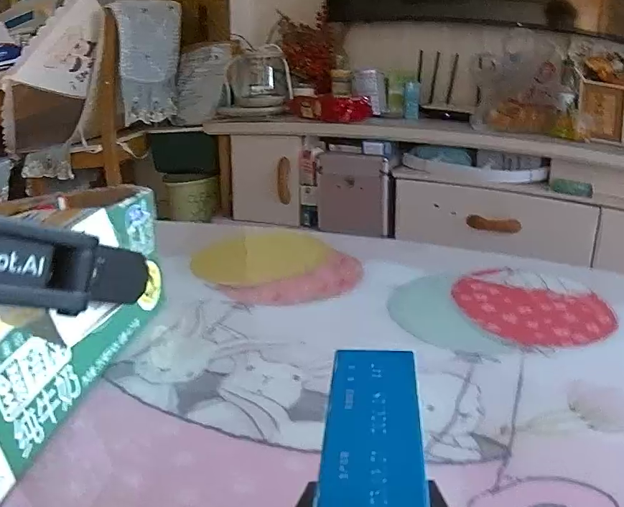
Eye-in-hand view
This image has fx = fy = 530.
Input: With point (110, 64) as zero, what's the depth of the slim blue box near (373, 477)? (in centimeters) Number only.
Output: -138.2
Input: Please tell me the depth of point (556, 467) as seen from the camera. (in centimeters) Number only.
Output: 23.3
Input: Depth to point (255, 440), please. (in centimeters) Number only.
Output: 27.3
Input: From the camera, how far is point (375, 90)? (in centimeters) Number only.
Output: 146.4
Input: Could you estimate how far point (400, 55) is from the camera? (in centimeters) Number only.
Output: 153.6
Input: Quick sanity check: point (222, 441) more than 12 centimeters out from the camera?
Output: Yes.
